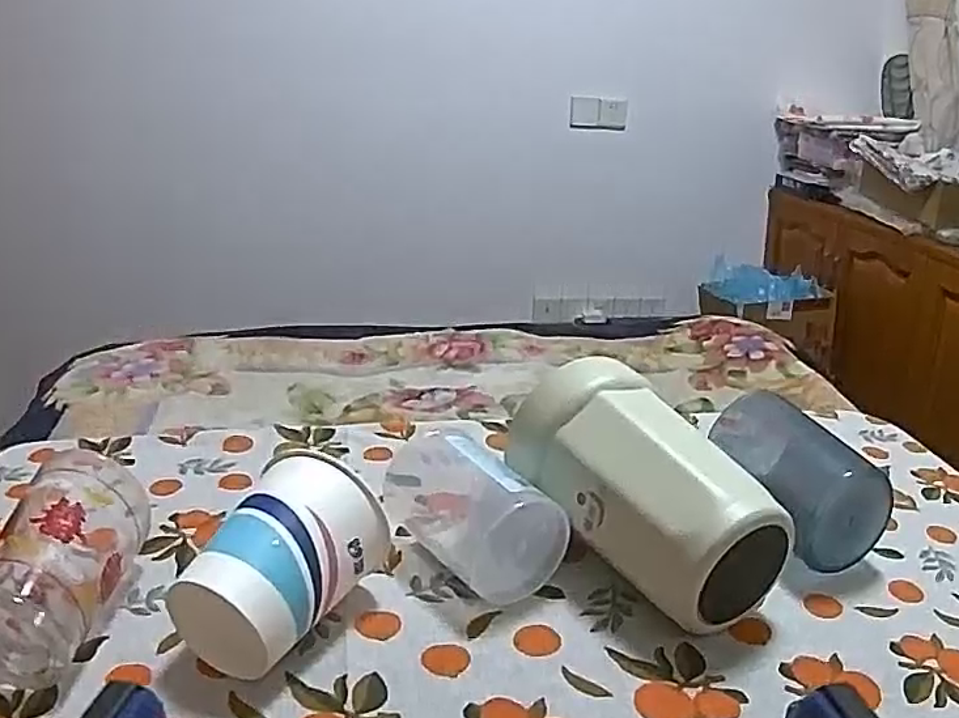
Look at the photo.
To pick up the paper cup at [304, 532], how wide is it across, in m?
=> 0.056 m
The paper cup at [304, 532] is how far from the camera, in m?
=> 0.317 m
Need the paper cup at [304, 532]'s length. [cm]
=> 10.1 cm
